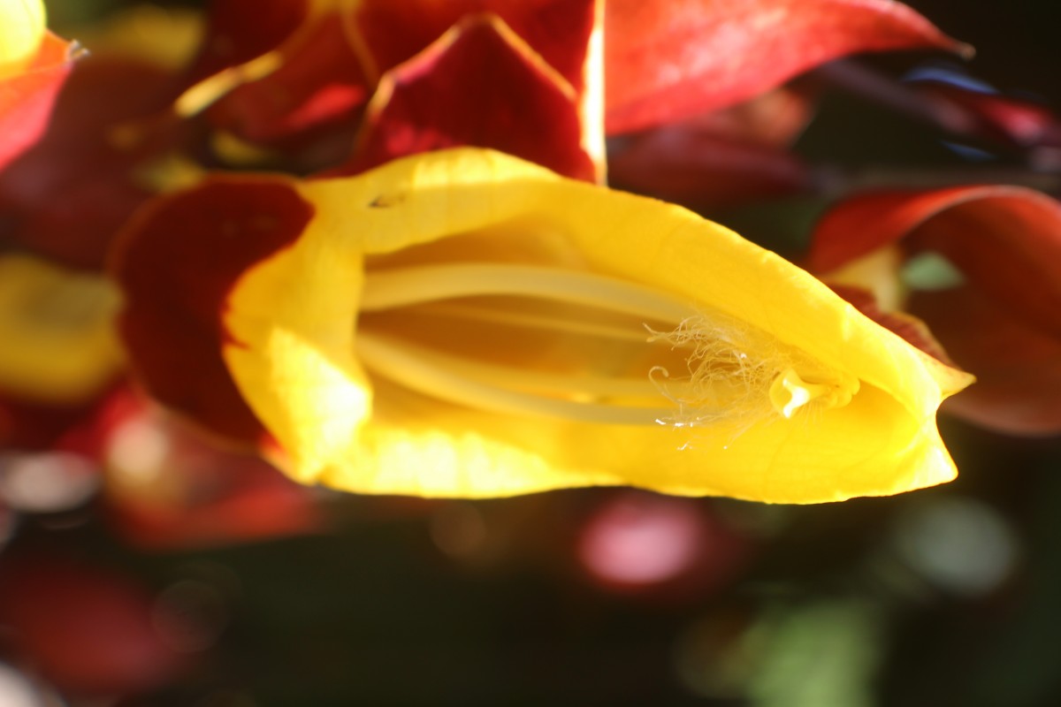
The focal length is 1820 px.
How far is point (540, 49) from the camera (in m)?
0.098
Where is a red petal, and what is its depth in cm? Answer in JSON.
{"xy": [474, 104], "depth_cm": 9.8}
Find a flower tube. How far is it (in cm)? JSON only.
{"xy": [516, 339], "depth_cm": 10.4}
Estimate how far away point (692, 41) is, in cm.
10.1
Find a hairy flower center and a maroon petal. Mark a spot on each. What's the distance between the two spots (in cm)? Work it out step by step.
Hairy flower center: pixel (578, 348), depth: about 10.3 cm
Maroon petal: pixel (198, 287), depth: about 10.2 cm
Gap across the image: about 2.1 cm
Depth gap = 10.3 - 10.2 = 0.1 cm
Total distance = sqrt(gap across the image^2 + depth gap^2) = sqrt(2.1^2 + 0.1^2) = 2.1 cm
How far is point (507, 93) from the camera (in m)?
0.097
